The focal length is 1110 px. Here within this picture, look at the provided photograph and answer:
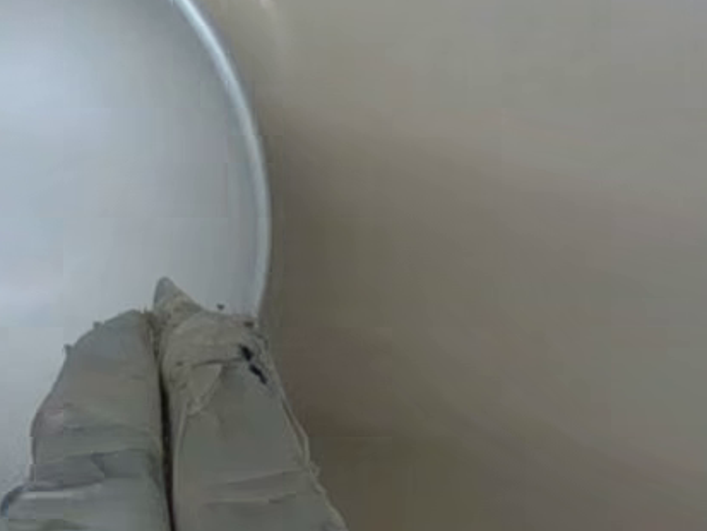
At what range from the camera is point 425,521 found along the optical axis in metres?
0.253

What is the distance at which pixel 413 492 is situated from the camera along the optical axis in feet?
0.826

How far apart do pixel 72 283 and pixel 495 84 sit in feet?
0.301

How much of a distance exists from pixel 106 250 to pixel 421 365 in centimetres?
7.1

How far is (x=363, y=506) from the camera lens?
253 mm

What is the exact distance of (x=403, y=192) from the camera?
0.777 ft

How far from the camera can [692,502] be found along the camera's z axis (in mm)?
252

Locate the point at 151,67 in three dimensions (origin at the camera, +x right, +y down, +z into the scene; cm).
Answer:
(-3.8, -3.8, 21.3)

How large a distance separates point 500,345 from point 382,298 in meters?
0.026

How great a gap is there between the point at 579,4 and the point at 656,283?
0.186ft

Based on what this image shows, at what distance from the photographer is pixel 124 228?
0.225 metres

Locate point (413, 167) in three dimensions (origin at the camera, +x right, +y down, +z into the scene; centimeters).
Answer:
(1.1, -1.9, 23.6)

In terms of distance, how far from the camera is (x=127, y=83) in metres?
0.217

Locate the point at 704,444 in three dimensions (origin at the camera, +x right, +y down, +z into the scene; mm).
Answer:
(70, 38, 249)

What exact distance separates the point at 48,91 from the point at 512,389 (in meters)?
0.115

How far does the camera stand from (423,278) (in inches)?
9.47

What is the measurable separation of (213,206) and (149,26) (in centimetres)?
3.4

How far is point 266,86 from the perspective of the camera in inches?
9.14
